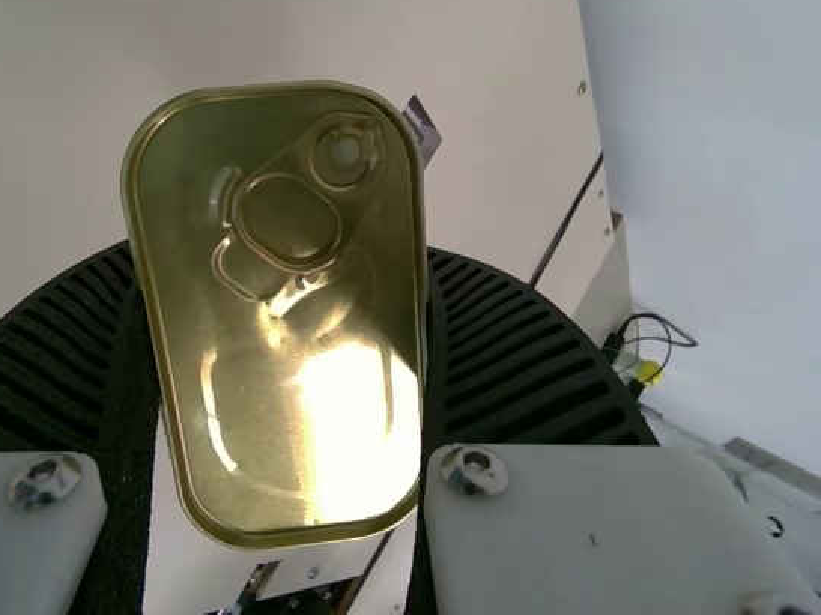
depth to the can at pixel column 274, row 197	10.9 cm
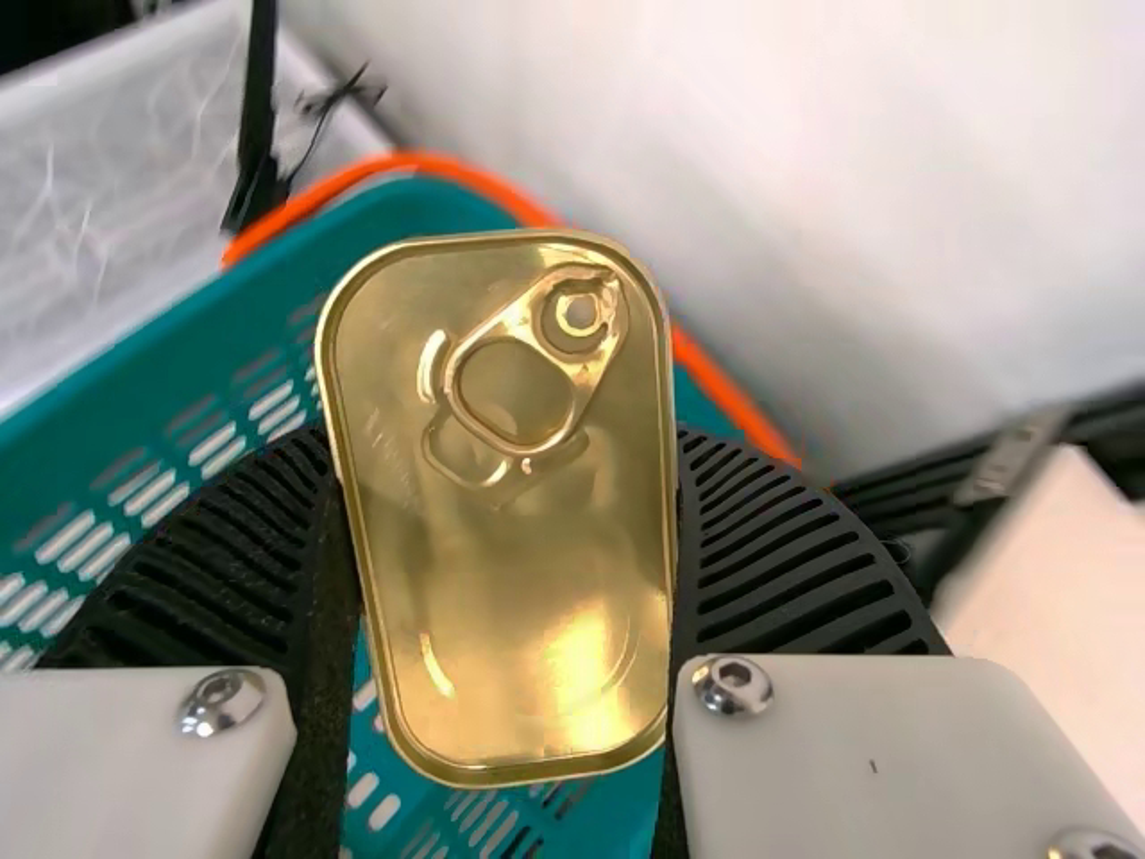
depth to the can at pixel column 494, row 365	10.9 cm
